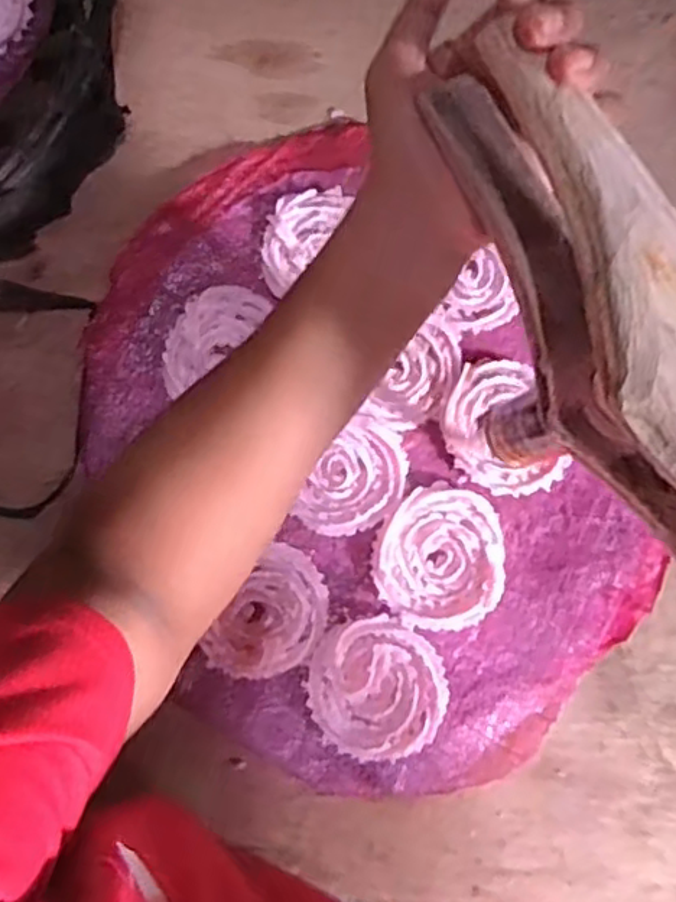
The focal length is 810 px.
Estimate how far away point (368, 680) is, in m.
0.44
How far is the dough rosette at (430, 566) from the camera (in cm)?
46.0
